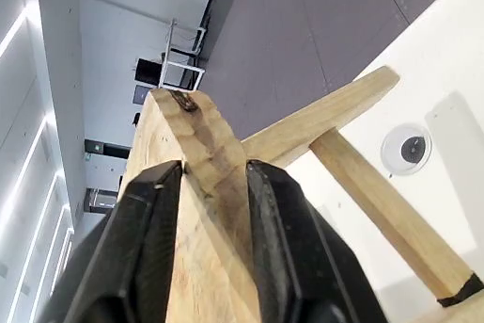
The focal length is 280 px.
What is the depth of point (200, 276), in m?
0.108
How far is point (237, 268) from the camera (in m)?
0.090
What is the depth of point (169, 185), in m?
0.083
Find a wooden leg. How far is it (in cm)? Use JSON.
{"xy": [435, 263], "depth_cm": 14.8}
